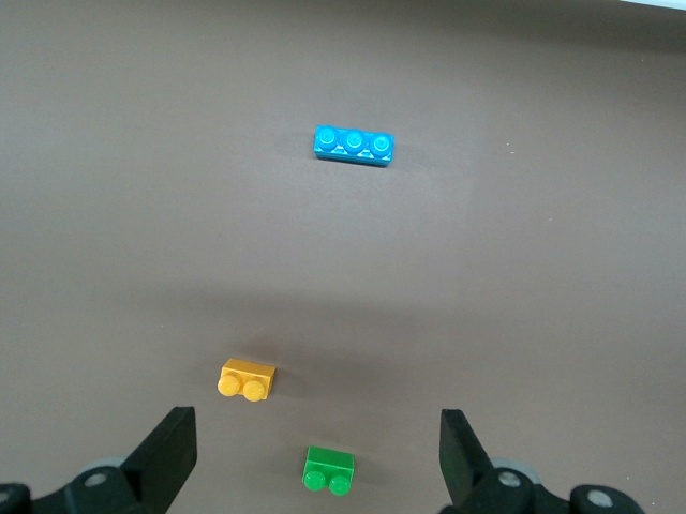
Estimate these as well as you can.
From the image, the width of the green brick seen at (329, 469) is estimated at 6 centimeters.
The distance separating the green brick seen at (329, 469) and the blue three-stud brick seen at (354, 144) is roughly 41 centimeters.
The range from the camera to the green brick seen at (329, 469) is 53 centimeters.
